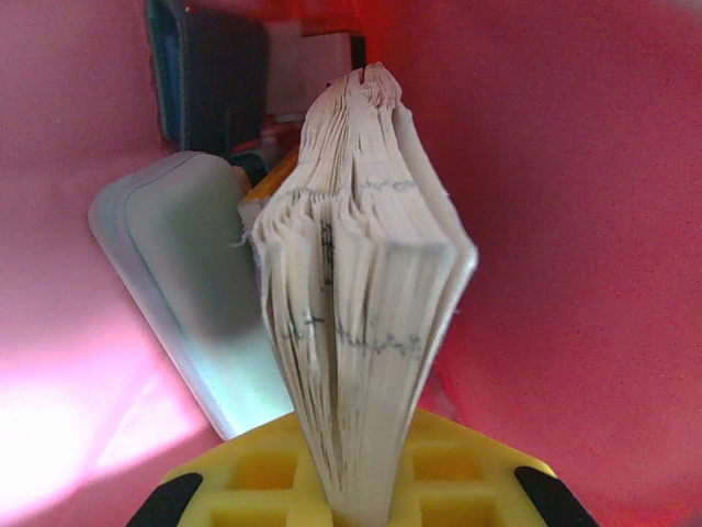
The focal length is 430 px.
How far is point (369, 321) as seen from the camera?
0.053 m

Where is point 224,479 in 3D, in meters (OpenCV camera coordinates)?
(-0.018, 0.031, 0.062)

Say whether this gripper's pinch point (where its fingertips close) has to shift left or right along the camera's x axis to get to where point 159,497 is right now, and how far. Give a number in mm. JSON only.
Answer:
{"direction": "left", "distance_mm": 27}

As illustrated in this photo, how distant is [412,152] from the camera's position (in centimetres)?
7.0

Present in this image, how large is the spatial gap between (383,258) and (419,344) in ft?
0.038

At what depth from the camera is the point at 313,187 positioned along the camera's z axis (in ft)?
0.206

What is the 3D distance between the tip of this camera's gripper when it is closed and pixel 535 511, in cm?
4.5

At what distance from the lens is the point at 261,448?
7.1 cm

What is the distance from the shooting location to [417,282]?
5.2cm

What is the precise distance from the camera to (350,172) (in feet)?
0.209

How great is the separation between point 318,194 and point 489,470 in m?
0.047

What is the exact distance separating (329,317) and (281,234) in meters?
0.013

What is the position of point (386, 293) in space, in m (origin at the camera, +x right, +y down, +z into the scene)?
(0.004, 0.004, 0.052)

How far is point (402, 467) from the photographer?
6.5 centimetres

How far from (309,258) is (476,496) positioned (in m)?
0.039

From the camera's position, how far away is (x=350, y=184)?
62mm

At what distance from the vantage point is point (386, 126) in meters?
0.074

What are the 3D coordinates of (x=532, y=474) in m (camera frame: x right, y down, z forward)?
(0.026, 0.030, 0.061)

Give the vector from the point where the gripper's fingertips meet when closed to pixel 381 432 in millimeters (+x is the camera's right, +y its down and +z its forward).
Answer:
(2, -14, -40)

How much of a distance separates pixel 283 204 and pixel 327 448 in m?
0.033

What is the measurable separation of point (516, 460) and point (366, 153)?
0.052 metres
